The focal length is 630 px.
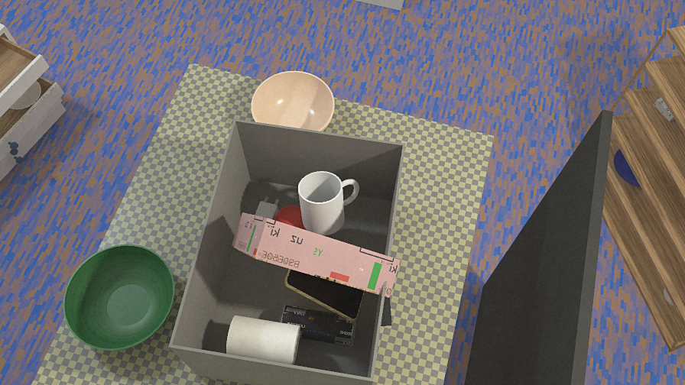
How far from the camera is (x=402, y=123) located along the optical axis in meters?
1.350

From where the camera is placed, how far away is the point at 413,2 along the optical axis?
106.95 inches

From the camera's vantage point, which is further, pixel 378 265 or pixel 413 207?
pixel 413 207

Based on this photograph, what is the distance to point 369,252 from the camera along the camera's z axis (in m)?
0.950

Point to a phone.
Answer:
[326, 293]

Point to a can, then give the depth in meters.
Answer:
[319, 325], 1.094 meters

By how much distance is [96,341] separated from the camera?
1099mm

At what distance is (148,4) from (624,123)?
1956mm

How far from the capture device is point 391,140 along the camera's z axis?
1.331 metres

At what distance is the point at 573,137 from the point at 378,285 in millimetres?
1723

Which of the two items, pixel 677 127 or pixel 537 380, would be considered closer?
pixel 537 380

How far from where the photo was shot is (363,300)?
3.835 feet

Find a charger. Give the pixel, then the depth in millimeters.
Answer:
[267,208], 1223 millimeters

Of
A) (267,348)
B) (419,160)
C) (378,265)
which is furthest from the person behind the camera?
(419,160)

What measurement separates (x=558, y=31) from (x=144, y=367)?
222.7 cm

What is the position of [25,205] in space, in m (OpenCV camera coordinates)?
(-1.142, 0.045, 2.261)

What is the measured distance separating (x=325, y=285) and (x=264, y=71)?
160.8cm

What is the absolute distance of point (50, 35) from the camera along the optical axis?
2611 mm

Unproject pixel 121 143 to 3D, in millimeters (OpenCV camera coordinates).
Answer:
(-837, -184, 2380)

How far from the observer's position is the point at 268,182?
1.277 meters

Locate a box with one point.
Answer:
(315, 254)
